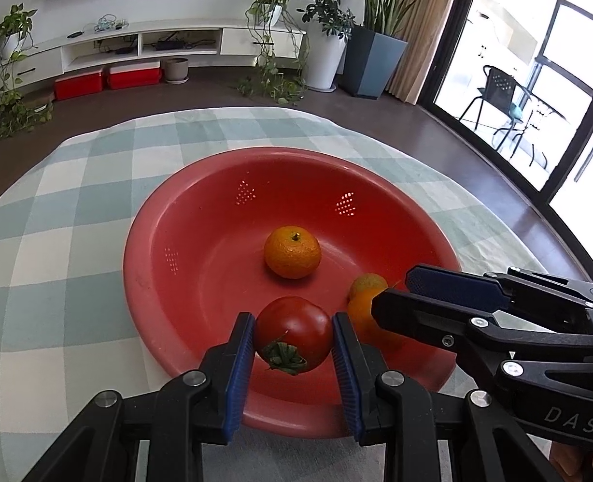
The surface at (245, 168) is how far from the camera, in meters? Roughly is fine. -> 0.21 meters
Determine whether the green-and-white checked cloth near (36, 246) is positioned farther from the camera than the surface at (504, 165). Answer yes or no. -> no
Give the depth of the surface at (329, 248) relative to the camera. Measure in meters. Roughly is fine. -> 0.23 meters
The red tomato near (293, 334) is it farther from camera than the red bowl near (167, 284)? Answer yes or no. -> no
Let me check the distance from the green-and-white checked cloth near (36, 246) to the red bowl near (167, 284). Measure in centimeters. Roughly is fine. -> 14 centimeters
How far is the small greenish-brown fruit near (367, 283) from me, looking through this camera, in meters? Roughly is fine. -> 0.19 meters
